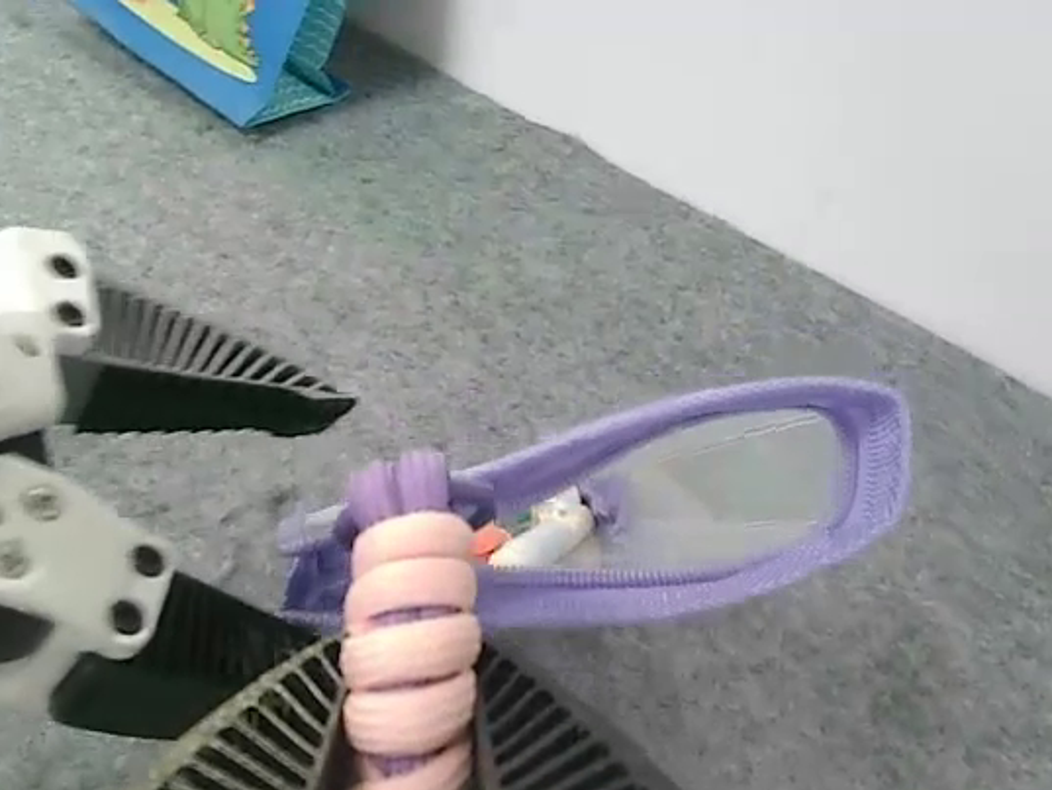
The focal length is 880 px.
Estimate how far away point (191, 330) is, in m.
0.183
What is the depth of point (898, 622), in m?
0.362
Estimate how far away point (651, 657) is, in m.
0.340
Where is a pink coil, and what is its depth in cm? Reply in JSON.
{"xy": [408, 569], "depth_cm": 10.3}
